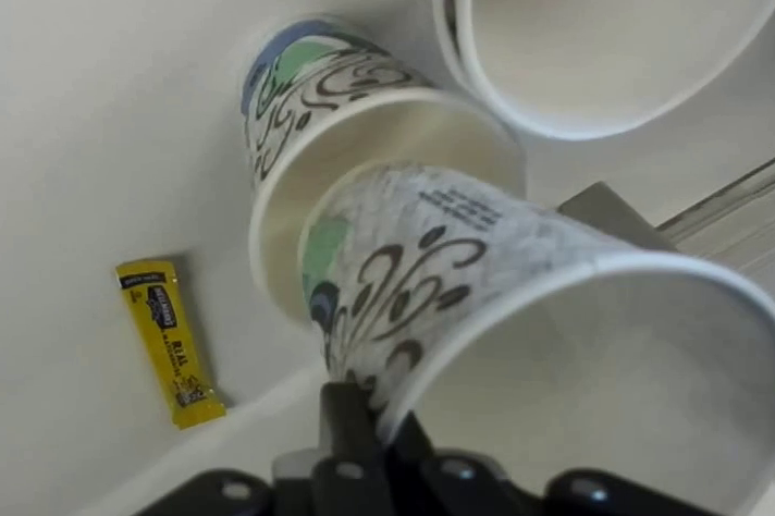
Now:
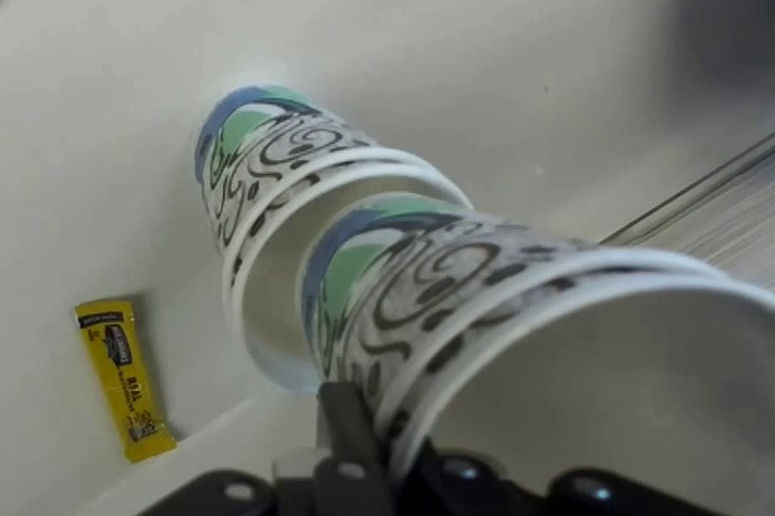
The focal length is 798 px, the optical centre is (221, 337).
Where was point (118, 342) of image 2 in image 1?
[161, 304]
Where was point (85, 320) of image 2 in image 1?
[126, 281]
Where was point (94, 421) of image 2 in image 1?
[141, 385]
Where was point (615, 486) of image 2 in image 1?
on the gripper
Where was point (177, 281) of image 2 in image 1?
[224, 240]
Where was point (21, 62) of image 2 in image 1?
[50, 5]
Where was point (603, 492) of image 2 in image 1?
on the gripper
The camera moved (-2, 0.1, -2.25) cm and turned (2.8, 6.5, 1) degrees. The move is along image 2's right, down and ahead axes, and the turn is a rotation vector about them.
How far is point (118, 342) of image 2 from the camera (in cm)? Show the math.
In image 1: (161, 304)
Lens distortion: small
Without the rotation = (161, 304) rotated by (-2.8, -6.5, -1) degrees = (69, 345)
Parallax in x = 69 - 118 = -49 px
Pixels from centre = 69 - 221 = -152 px
Depth = (focal length · move right - pixels from centre · move ahead) / parallax = (798 · (-2) - (-152) · (-2.25)) / (-49) = (-1596 - 342) / (-49) = -1938 / (-49) = 39.6 cm
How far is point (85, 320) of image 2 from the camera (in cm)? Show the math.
In image 1: (126, 281)
Lens distortion: small
Without the rotation = (126, 281) rotated by (-2.8, -6.5, -1) degrees = (32, 322)
Parallax in x = 32 - 85 = -53 px
Pixels from centre = 32 - 221 = -189 px
Depth = (focal length · move right - pixels from centre · move ahead) / parallax = (798 · (-2) - (-189) · (-2.25)) / (-53) = (-1596 - 425.25) / (-53) = -2021.25 / (-53) = 38.1 cm
